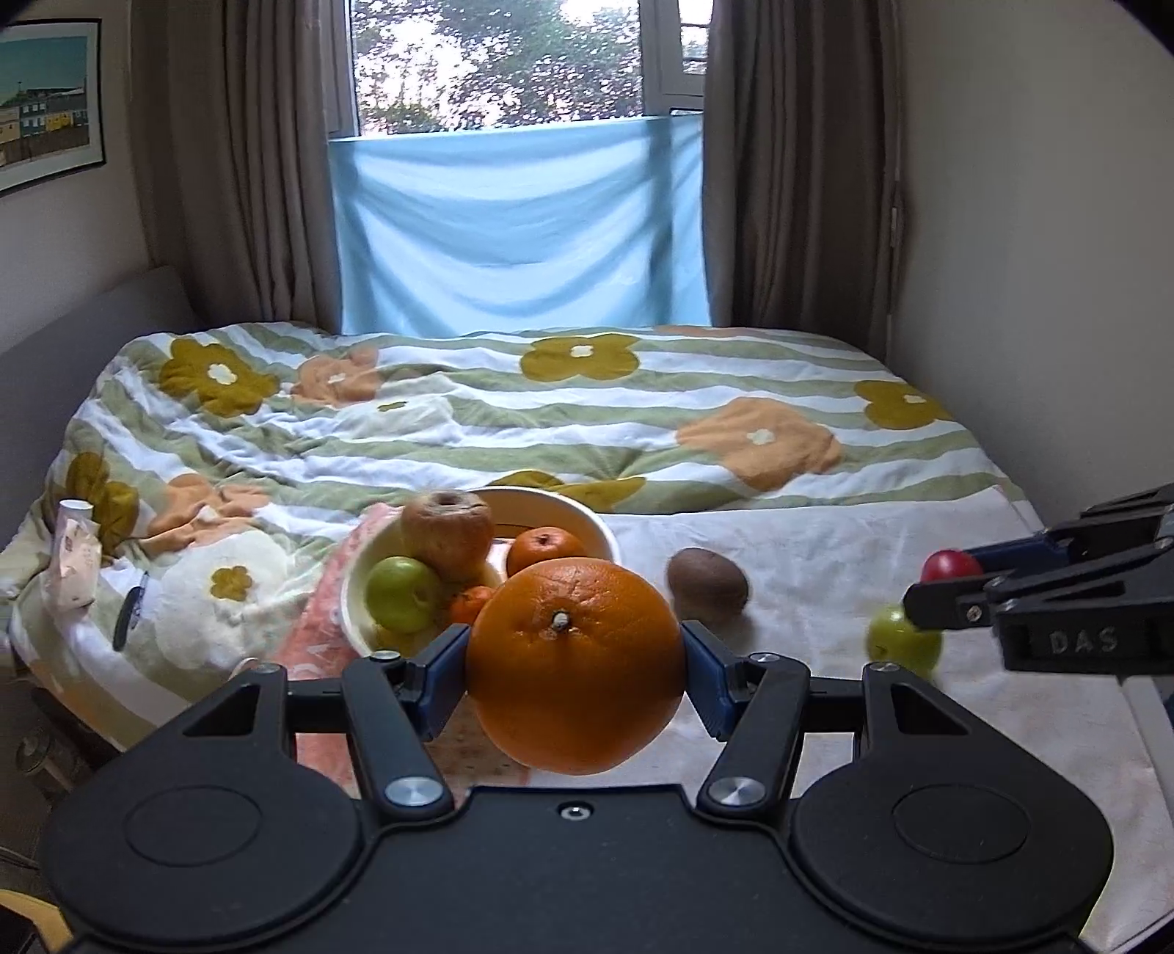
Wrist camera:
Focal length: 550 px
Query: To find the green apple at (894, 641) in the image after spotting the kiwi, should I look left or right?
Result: Right
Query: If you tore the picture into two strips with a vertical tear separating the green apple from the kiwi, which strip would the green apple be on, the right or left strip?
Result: Right
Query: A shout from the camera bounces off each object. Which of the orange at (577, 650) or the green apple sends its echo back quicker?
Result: The orange
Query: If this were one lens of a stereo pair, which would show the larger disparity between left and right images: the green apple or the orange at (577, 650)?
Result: The orange
